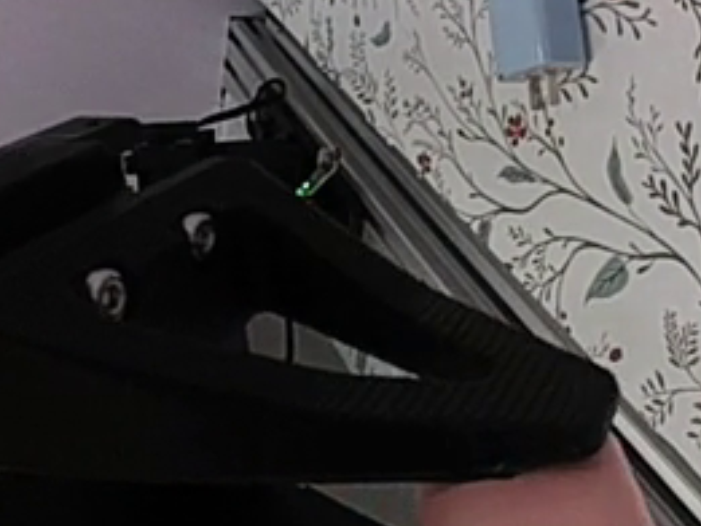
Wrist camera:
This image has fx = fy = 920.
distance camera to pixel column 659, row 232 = 35.1 cm.
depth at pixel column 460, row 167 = 48.4 cm.
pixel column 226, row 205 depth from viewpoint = 13.4 cm.
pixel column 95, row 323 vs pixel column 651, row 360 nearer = Pixel column 95, row 323.
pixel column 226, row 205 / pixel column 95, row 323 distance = 3.5 cm.
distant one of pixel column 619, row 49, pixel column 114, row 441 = Pixel column 619, row 49.
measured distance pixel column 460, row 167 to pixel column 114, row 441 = 39.6 cm.
